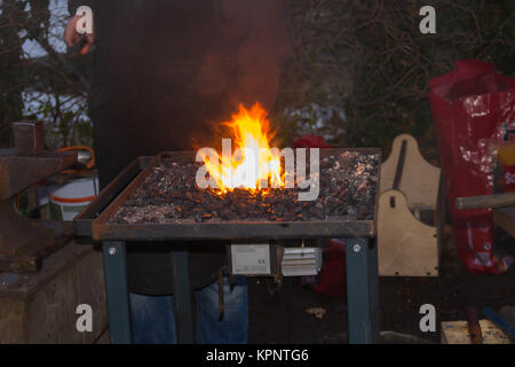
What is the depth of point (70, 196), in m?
3.65
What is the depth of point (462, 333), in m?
2.87
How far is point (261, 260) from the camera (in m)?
2.29
